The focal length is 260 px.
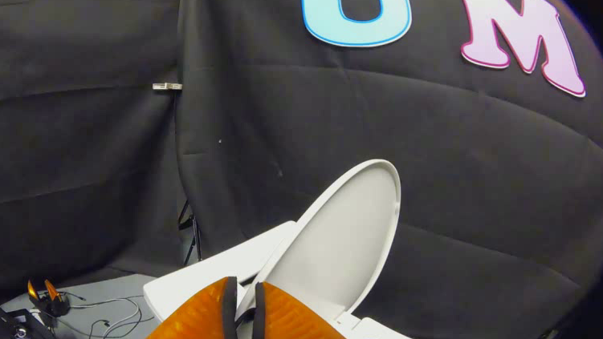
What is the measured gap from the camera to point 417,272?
0.635 metres

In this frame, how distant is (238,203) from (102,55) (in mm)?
848

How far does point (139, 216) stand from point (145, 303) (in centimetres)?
47.3

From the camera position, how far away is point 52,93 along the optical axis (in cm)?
51.6

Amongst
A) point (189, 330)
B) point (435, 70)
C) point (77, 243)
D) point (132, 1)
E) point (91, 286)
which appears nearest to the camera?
point (189, 330)

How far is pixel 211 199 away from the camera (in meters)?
1.111

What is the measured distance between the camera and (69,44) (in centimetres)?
49.1

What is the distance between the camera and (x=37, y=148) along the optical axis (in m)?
0.526

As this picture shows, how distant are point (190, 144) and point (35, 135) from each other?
62.9 cm

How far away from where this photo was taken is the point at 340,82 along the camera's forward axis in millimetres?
651

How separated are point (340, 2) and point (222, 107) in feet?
2.027

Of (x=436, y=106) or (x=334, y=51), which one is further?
(x=334, y=51)

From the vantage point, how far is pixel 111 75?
0.675 m

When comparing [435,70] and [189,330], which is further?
[435,70]

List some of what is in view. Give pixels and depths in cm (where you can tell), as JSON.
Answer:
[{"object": "grey floor", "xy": [104, 288], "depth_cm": 89.7}, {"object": "toilet lid", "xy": [341, 240]}, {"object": "white cistern", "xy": [209, 272], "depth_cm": 39.3}, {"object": "black cloth wall", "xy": [48, 119], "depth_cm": 53.7}]

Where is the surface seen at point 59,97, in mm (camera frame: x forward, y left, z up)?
(545, 749, 286)

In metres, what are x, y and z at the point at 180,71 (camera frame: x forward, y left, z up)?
(0.895, 0.458, 0.454)

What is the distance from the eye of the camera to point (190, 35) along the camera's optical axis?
84.0 centimetres
